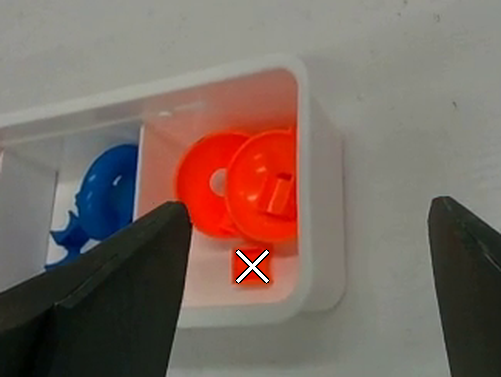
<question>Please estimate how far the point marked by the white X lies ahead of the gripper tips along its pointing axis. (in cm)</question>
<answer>About 4.4 centimetres, forward only.</answer>
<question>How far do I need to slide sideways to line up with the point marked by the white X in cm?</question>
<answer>It comes to 2.8 centimetres left.</answer>
